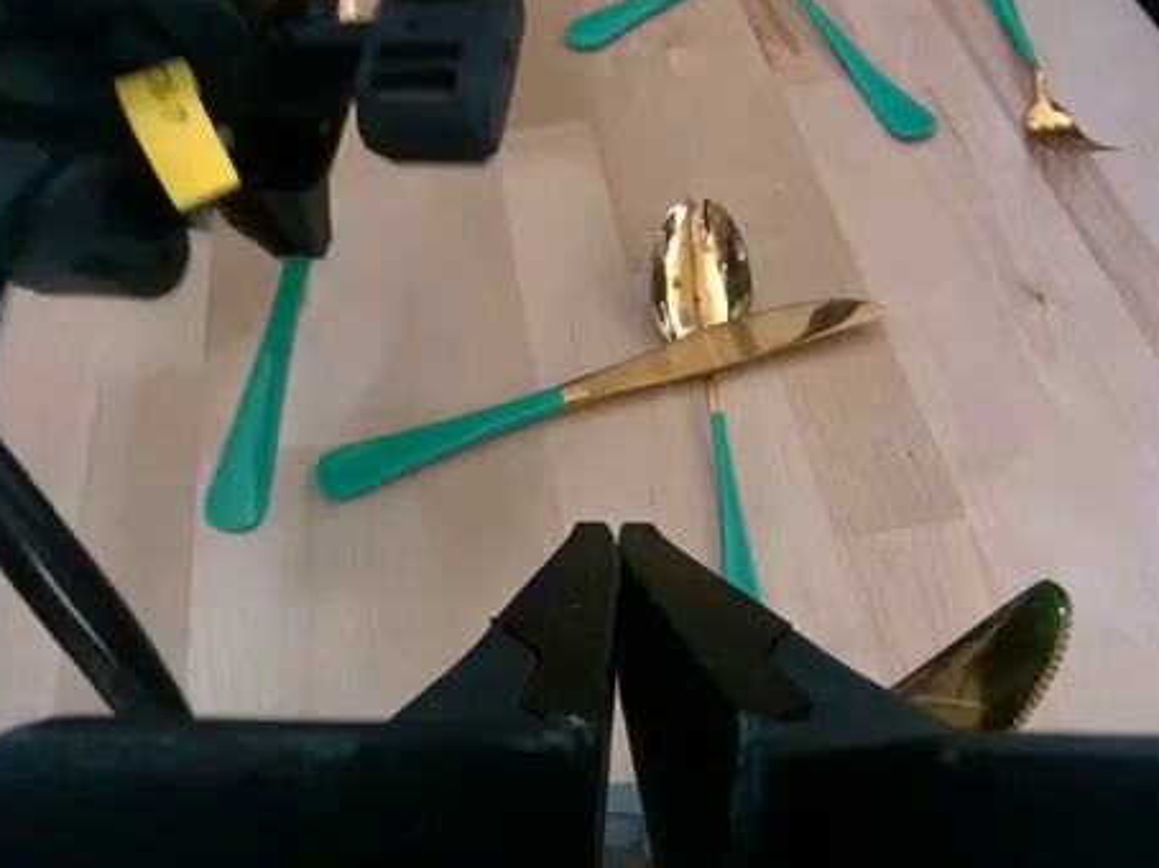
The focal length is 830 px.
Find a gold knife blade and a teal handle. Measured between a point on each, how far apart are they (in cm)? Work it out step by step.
Gold knife blade: pixel (772, 333), depth ~ 32.8 cm
Teal handle: pixel (381, 460), depth ~ 32.3 cm
Gap across the image ~ 16.2 cm
Depth gap = 32.8 - 32.3 = 0.5 cm
Total distance = sqrt(gap across the image**2 + depth gap**2) = sqrt(16.2**2 + 0.5**2) = 16.2 cm
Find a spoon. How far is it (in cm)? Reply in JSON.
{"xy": [698, 259], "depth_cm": 32.8}
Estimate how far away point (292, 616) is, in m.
0.300
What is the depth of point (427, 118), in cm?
19.6
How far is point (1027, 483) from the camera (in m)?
0.295
